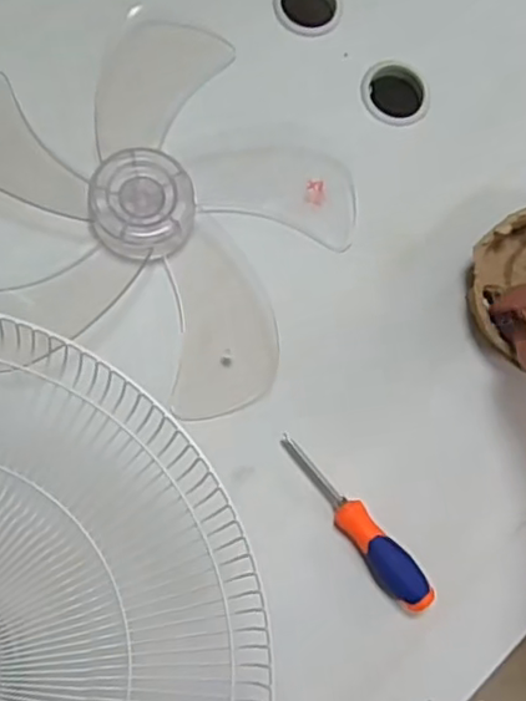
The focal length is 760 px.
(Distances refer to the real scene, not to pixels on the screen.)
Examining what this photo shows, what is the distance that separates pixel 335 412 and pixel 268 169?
232 millimetres

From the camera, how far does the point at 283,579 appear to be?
24.48 inches

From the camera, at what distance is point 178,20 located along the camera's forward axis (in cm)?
74.7

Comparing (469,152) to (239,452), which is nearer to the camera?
(239,452)

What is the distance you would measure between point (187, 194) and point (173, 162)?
0.03 m

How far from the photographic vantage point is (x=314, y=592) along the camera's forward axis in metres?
0.62

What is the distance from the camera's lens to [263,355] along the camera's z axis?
26.25 inches

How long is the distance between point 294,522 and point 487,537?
0.572ft

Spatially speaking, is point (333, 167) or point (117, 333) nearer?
point (117, 333)

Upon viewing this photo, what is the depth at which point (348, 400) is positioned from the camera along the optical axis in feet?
2.21

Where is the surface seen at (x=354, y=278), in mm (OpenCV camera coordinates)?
(84, -66, 708)

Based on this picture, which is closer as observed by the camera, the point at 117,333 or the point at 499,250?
the point at 117,333

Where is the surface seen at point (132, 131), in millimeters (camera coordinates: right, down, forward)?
(-117, -196, 700)

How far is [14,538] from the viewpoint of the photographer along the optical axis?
1.527ft

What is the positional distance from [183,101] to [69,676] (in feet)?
1.67

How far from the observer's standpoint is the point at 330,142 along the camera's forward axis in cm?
73.6

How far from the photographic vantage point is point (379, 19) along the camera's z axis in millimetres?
773

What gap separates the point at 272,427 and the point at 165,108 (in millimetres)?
310

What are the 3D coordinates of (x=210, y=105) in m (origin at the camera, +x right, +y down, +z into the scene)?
(-0.049, -0.225, 0.722)

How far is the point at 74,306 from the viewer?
0.64 meters

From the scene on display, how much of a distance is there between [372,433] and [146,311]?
22.5 centimetres
